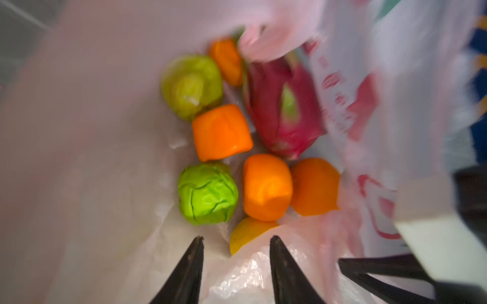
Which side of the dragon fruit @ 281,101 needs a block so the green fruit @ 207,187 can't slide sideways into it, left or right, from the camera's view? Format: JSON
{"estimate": "left"}
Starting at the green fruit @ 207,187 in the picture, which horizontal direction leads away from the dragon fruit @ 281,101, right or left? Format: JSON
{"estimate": "left"}
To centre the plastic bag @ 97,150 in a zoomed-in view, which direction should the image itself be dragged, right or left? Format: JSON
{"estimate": "right"}
